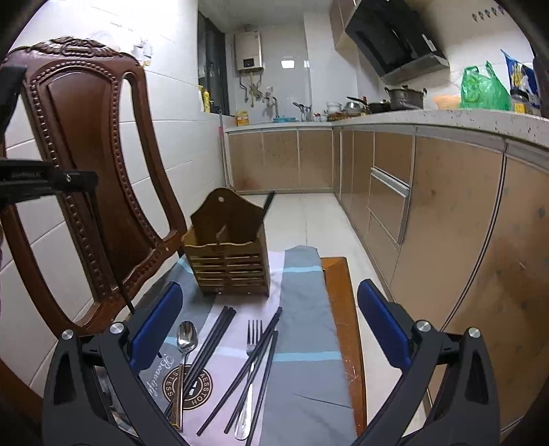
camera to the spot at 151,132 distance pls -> 413 millimetres
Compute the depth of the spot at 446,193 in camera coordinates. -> 435 millimetres
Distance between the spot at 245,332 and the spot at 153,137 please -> 466 millimetres
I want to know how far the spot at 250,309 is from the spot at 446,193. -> 582 millimetres
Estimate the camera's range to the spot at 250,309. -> 364 millimetres
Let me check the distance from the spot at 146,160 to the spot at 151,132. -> 68 millimetres
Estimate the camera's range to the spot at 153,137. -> 418 millimetres
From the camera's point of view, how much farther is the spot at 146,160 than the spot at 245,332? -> 104 millimetres
